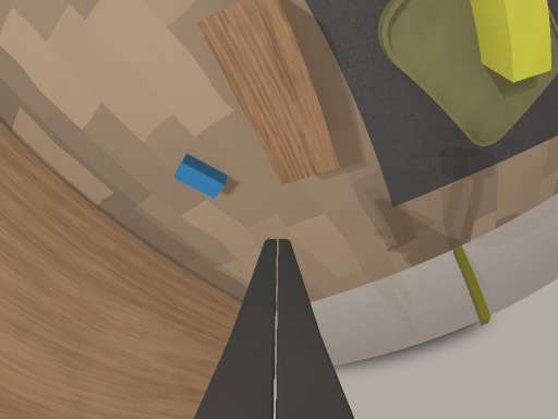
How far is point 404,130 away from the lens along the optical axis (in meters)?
0.222

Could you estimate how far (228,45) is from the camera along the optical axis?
5.18 inches

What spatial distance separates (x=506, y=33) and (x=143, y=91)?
0.291 metres

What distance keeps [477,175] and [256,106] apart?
278 mm

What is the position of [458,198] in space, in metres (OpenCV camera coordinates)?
(0.231, -0.015, 0.289)

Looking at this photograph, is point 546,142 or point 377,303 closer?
point 546,142

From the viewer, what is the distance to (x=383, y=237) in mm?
340

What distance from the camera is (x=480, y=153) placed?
0.771 feet

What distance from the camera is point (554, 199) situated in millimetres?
1212

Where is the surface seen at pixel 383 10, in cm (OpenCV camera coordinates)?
(7.7, -14.6, 14.7)

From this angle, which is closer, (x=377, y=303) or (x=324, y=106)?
(x=324, y=106)

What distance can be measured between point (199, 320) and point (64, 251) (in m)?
0.253

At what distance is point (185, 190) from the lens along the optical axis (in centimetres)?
27.6

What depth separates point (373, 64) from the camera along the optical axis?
18.0 cm

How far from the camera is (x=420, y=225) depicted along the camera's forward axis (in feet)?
1.065

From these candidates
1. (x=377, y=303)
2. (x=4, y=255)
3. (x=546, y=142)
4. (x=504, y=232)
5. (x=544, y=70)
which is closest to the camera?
(x=544, y=70)

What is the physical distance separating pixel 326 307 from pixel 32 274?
2122 mm
